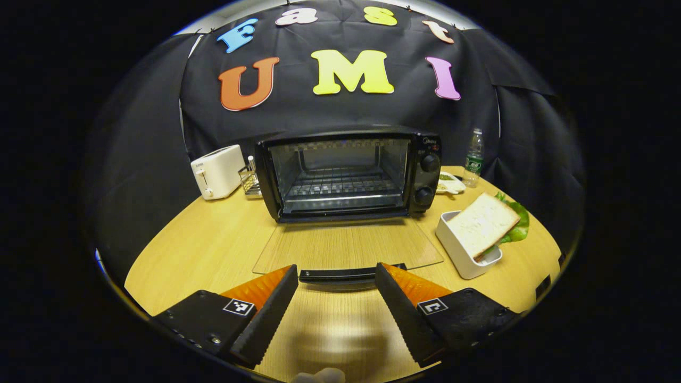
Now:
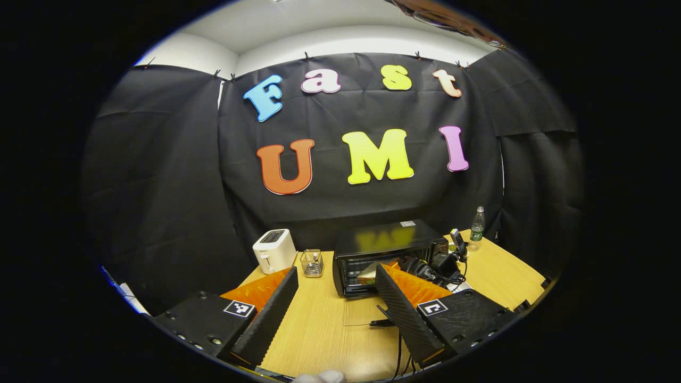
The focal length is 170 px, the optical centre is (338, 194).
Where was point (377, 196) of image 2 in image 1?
[348, 108]
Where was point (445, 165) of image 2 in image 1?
[432, 89]
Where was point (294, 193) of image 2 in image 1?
[251, 107]
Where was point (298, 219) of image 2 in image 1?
[253, 134]
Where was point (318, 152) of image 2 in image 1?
[283, 67]
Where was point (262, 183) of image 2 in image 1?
[219, 102]
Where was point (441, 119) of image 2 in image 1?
[429, 53]
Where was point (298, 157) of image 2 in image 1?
[260, 73]
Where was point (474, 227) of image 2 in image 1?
[471, 154]
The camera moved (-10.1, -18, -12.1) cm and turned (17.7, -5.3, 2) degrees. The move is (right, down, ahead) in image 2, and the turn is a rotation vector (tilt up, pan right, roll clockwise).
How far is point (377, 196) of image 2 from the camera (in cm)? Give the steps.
Match in image 1: (348, 108)
Lens distortion: too large to triangulate
Depth by eye ~ 77.4 cm
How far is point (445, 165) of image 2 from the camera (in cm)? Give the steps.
Match in image 1: (432, 89)
Lens distortion: too large to triangulate
Depth by eye ~ 73.5 cm
